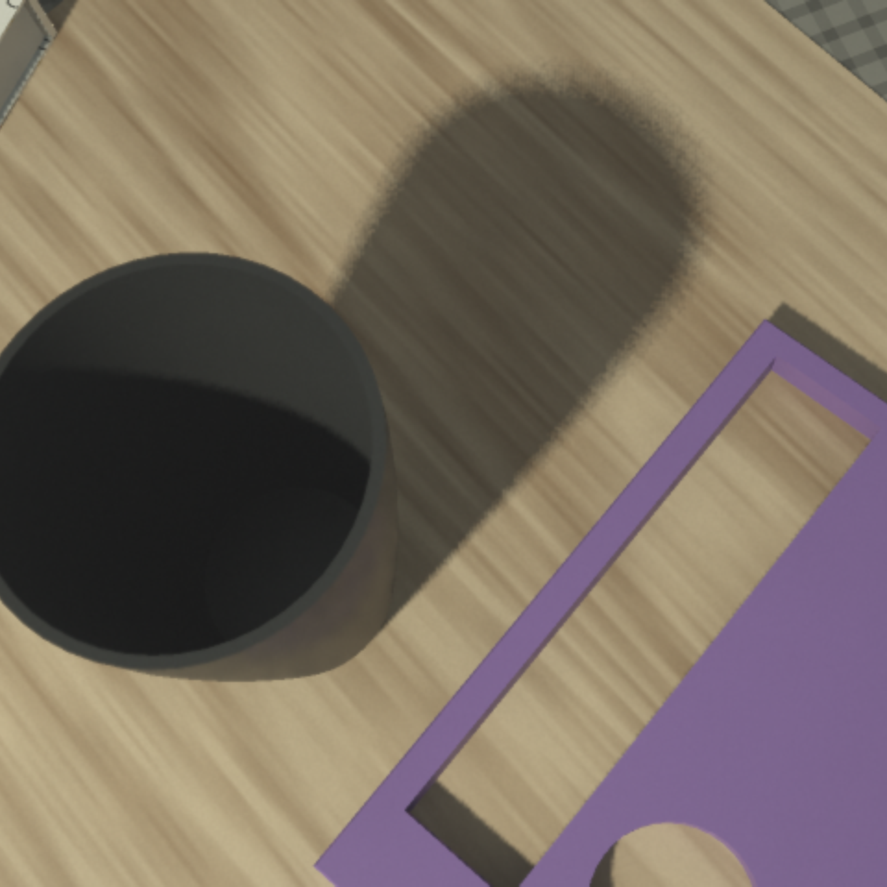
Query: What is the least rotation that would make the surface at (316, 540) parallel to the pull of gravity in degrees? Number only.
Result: 90
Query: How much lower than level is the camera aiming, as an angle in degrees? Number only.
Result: 71
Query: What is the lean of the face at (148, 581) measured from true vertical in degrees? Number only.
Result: 8
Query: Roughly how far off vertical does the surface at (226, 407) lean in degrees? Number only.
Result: 8
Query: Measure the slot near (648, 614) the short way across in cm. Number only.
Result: 2.5
